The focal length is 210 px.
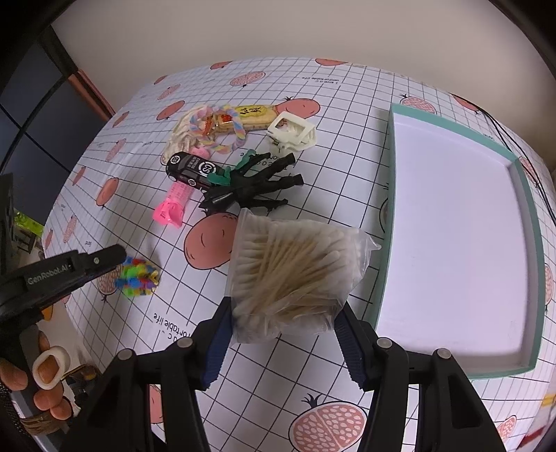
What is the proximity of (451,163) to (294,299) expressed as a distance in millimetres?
256

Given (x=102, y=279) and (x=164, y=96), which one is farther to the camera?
(x=164, y=96)

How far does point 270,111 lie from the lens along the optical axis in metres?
0.24

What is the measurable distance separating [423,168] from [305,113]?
17.3 cm

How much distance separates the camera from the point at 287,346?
16.4 cm

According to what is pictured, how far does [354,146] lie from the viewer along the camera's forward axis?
222mm

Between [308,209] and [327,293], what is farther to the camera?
[308,209]

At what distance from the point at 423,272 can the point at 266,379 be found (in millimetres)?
166

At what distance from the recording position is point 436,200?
17.8 centimetres

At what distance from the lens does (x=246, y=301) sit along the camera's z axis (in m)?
0.10

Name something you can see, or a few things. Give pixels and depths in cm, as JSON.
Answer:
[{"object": "teal-rimmed tray", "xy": [389, 223], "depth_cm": 16.4}]

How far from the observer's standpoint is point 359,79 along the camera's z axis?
275mm

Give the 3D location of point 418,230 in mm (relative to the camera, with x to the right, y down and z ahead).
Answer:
(130, -14, 173)

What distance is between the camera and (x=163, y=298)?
0.655 feet

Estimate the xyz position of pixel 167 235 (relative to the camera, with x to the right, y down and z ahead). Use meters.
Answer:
(-0.134, -0.011, 0.226)

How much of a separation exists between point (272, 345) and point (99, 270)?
0.531 ft

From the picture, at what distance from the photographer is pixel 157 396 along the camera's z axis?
6.27 inches

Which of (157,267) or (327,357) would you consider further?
(157,267)
